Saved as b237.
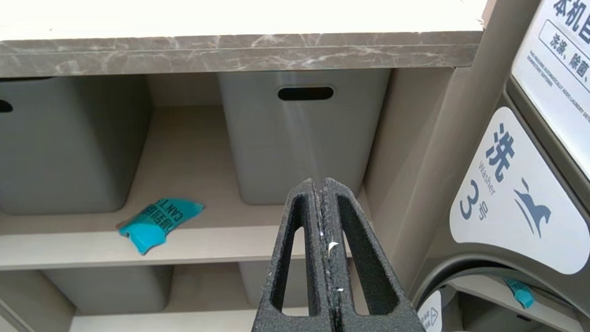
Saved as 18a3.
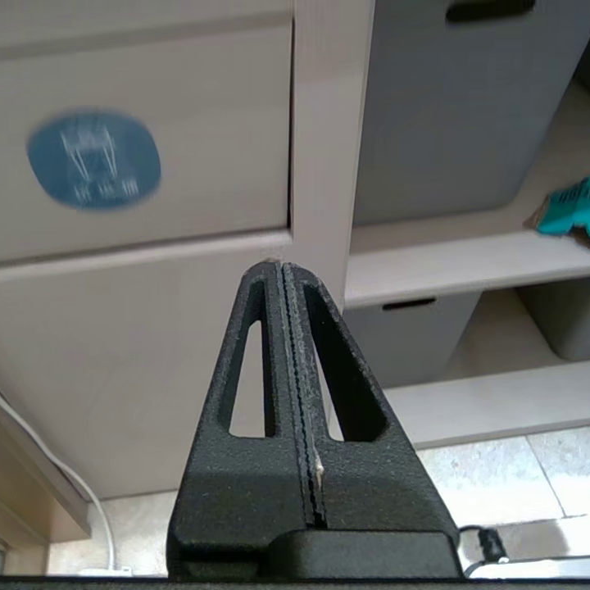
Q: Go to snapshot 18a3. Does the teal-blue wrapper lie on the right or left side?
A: Right
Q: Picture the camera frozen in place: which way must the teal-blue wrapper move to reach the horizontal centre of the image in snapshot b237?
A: Right
